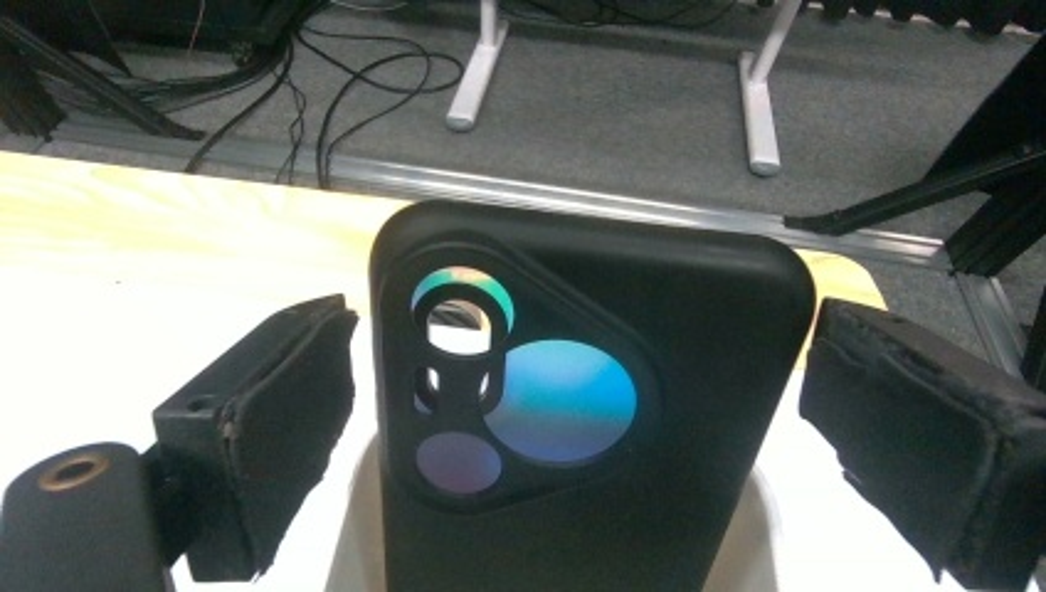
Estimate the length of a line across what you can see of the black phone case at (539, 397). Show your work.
Real size ≈ 6.4 cm
Edge pixels: (378, 397), (780, 397)
Apparent size = 780 − 378 = 402 px
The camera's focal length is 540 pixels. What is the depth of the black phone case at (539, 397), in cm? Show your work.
Distance = focal length × real size / apparent size = 540 × 6.4 / 402 = 8.6 cm
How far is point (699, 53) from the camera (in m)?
1.586
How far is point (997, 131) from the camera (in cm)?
97.8
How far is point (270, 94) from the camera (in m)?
1.371
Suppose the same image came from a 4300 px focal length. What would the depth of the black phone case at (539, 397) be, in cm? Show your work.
Distance = focal length × real size / apparent size = 4300 × 6.4 / 402 = 68.5 cm
